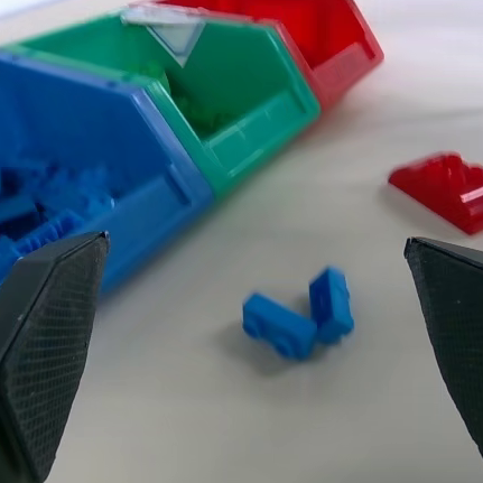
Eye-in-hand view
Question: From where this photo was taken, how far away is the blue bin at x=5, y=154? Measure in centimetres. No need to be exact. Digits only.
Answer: 28

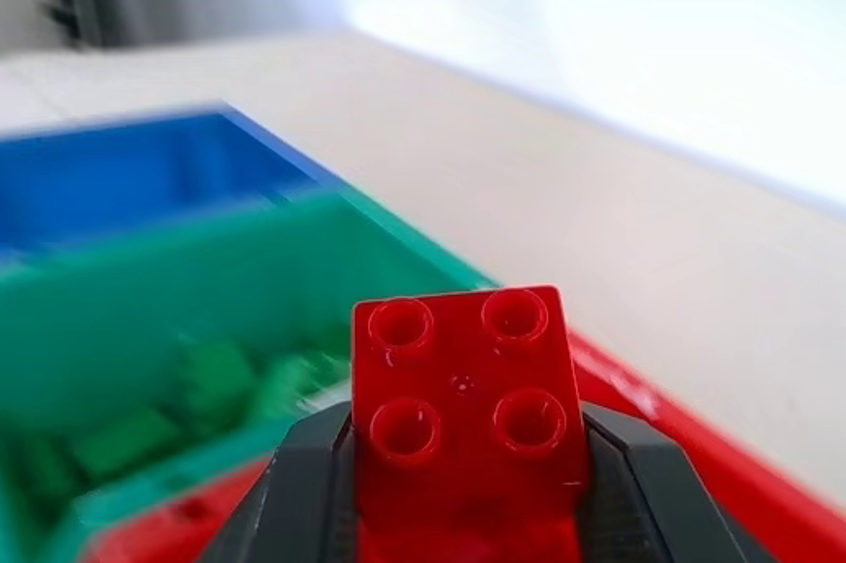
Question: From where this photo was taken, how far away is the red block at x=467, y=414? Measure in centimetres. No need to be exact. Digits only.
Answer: 9

